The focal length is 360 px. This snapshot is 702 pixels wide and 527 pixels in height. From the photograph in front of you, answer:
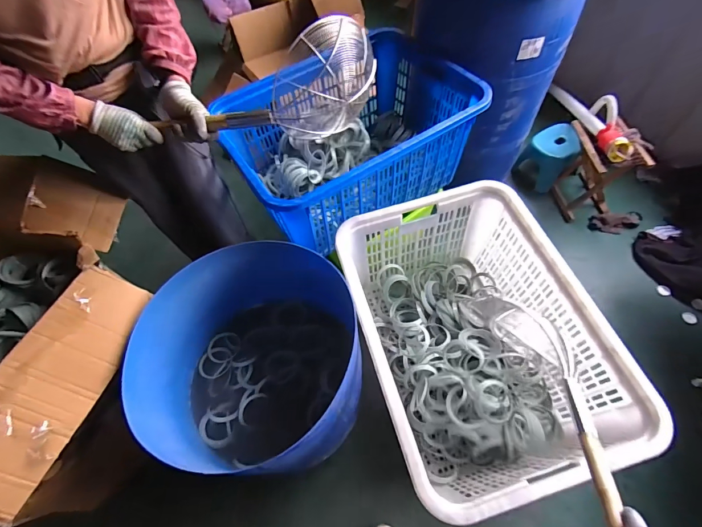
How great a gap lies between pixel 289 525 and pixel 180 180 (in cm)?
112.9

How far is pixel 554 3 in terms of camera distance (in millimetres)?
1046

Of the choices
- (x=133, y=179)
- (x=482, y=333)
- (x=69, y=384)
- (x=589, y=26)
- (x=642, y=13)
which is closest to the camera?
(x=69, y=384)

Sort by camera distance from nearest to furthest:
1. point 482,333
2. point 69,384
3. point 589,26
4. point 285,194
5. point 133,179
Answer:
point 69,384 → point 133,179 → point 482,333 → point 285,194 → point 589,26

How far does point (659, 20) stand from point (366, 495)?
2172mm

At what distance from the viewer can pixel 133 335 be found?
2.996ft

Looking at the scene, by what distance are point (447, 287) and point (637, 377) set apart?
1.963ft

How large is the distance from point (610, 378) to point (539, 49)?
982mm

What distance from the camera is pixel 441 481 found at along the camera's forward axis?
0.990 metres

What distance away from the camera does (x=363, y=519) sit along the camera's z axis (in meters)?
1.149

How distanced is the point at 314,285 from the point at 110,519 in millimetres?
989

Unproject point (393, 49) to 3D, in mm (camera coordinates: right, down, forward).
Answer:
(157, -792, 1325)

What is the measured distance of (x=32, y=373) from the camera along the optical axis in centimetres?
78.3

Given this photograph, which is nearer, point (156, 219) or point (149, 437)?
point (149, 437)

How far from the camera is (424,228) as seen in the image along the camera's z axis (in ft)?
3.975

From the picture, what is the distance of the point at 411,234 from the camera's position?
1229 millimetres

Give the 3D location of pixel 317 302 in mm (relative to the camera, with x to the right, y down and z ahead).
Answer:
(-115, 132, 1218)

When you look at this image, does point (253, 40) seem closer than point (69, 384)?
No

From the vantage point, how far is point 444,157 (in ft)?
4.064

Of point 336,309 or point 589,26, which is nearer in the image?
point 336,309

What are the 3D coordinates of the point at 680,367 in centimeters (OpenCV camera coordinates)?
(114.9, 36.2, 124.8)

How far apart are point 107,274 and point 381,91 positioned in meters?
1.180

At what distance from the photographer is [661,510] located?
3.999 ft
